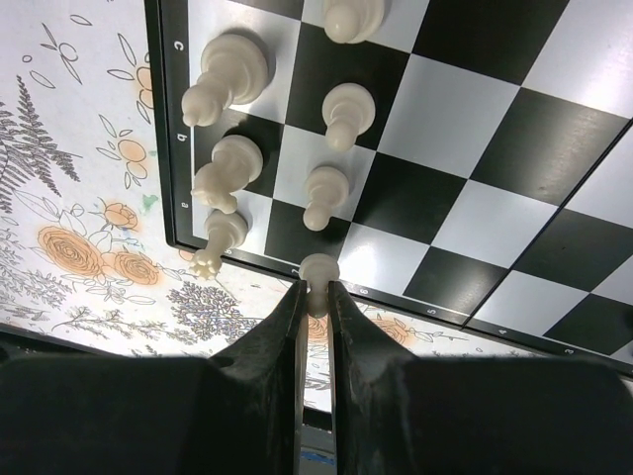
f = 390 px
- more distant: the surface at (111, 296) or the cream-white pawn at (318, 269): The surface at (111, 296).
